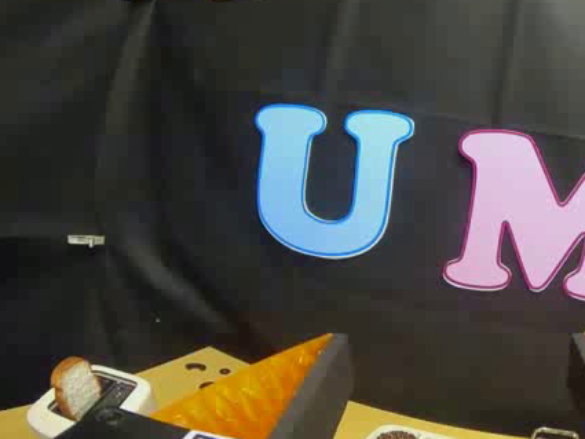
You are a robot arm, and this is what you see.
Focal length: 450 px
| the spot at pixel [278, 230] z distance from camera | 90 centimeters |
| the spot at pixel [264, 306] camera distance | 95 centimeters |
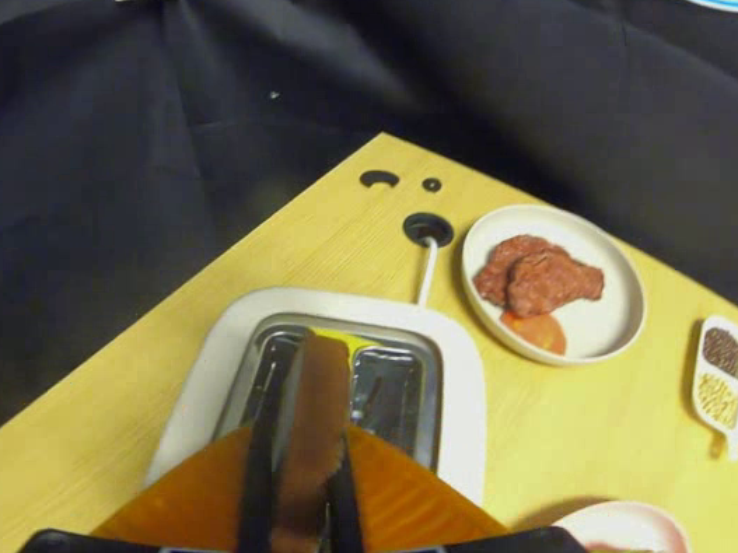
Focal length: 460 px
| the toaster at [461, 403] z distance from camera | 17 centimeters |
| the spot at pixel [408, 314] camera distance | 20 centimeters |
